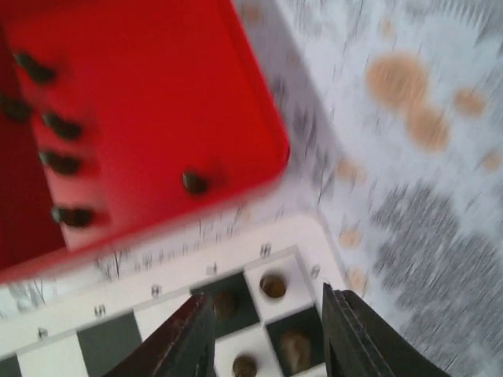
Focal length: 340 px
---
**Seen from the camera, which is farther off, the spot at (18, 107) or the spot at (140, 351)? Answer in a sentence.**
For the spot at (18, 107) versus the spot at (140, 351), the deeper object is the spot at (18, 107).

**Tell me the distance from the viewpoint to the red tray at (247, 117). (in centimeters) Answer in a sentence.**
The camera sees the red tray at (247, 117) at a depth of 23.6 centimeters.

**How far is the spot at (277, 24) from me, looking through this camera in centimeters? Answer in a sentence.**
As far as I can tell, the spot at (277, 24) is 25.2 centimeters from the camera.

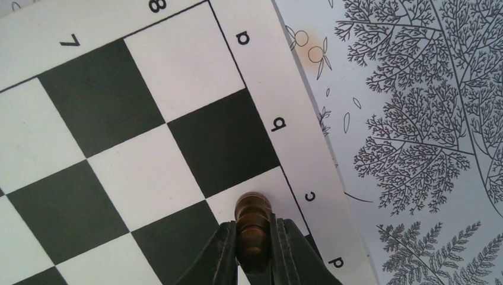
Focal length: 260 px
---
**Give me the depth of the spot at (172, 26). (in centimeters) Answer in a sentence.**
The camera sees the spot at (172, 26) at a depth of 10.0 centimeters.

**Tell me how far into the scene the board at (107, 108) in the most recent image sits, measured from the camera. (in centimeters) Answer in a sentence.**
Measured from the camera, the board at (107, 108) in the most recent image is 10.3 centimeters away.

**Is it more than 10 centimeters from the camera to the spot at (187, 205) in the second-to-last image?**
Yes.

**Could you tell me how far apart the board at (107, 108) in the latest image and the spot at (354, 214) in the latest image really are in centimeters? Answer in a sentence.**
A straight line from the board at (107, 108) in the latest image to the spot at (354, 214) in the latest image would be 12.1 centimeters long.

